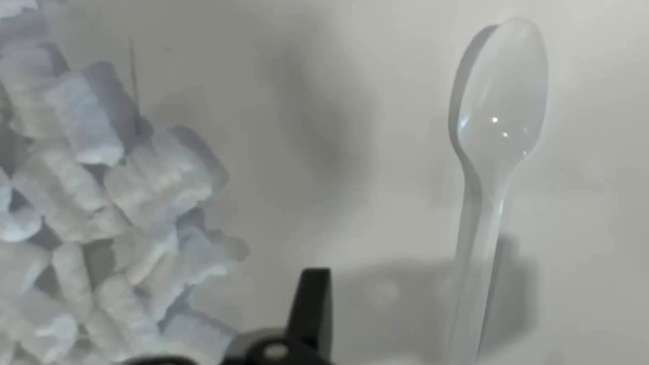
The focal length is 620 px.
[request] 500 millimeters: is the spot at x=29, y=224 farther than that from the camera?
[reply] No.
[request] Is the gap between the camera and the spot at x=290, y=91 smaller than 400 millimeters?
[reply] Yes.
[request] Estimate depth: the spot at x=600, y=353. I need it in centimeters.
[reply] 23.3 centimeters.
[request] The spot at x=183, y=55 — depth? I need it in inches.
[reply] 8.5 inches.
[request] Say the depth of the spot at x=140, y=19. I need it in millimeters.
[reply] 213 millimeters.
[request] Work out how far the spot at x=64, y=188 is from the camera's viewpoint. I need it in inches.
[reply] 8.4 inches.
